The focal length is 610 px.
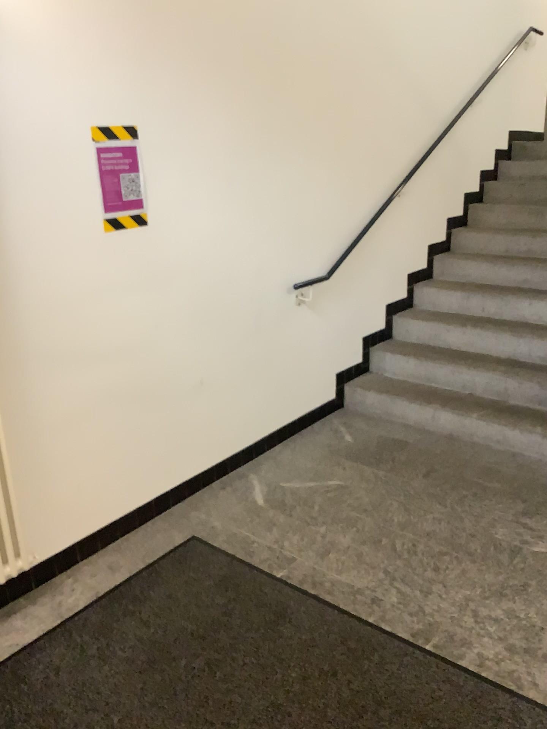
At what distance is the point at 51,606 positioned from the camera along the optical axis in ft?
7.15

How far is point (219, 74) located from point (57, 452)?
66.9 inches

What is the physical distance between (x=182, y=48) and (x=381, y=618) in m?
2.26

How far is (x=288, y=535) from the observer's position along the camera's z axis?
2.58m

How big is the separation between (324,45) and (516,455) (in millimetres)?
2329

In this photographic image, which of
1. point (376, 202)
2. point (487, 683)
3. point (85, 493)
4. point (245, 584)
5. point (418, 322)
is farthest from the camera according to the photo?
point (418, 322)

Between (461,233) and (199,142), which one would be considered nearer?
(199,142)

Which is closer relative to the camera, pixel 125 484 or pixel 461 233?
pixel 125 484

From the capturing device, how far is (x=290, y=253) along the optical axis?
325cm

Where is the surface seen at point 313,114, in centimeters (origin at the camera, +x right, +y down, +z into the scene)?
(21, -125, 316)

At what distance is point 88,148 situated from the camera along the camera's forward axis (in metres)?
2.18

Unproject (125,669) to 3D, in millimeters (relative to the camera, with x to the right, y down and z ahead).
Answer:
(-460, 979, 1915)

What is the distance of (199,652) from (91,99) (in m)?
1.91

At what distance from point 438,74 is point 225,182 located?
229 centimetres

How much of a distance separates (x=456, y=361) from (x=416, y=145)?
4.96 ft

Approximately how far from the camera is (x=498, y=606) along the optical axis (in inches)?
83.9

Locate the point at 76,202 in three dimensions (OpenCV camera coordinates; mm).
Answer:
(-698, -552, 2188)

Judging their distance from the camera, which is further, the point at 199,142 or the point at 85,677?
the point at 199,142

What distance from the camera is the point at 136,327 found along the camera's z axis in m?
2.51

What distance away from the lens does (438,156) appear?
167 inches

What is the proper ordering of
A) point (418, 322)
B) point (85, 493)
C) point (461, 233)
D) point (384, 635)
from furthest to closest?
1. point (461, 233)
2. point (418, 322)
3. point (85, 493)
4. point (384, 635)

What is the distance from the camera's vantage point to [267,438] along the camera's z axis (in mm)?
3354

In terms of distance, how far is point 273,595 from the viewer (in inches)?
87.1
